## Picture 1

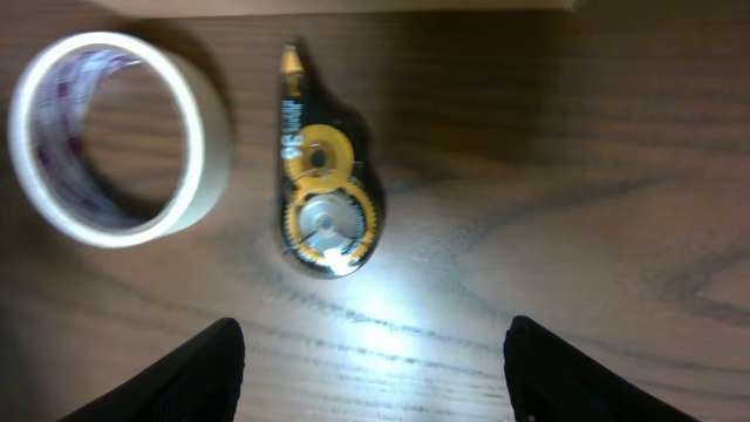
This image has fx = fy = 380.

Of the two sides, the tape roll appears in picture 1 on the left.
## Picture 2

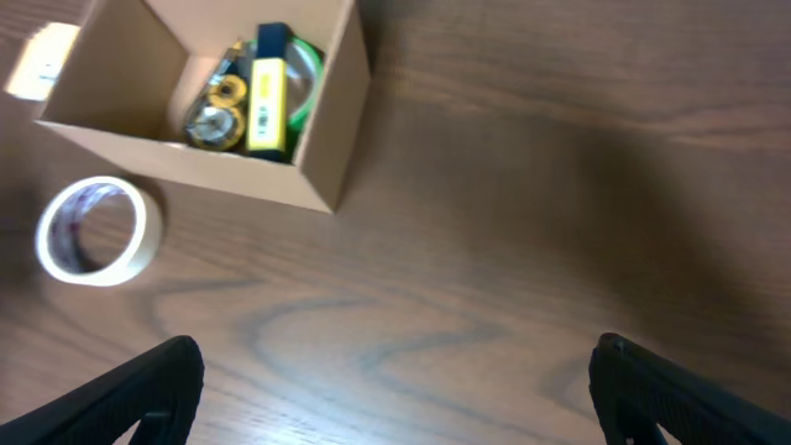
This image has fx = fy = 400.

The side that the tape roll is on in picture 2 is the left.
